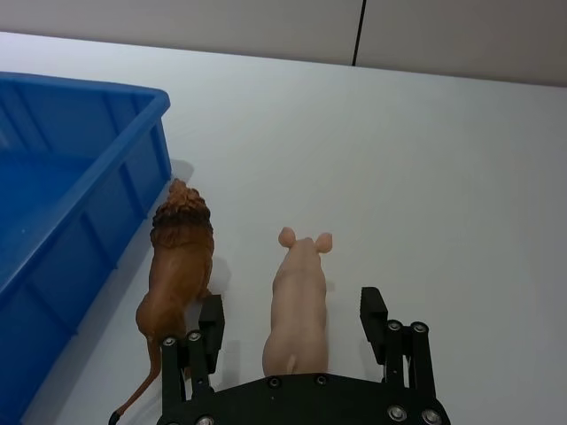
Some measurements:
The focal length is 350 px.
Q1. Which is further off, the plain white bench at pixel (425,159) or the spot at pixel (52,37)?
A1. spot at pixel (52,37)

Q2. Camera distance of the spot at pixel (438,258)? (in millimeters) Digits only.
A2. 256

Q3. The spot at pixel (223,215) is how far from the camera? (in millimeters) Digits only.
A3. 280

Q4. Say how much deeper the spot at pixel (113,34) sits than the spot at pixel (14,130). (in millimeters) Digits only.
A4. 203

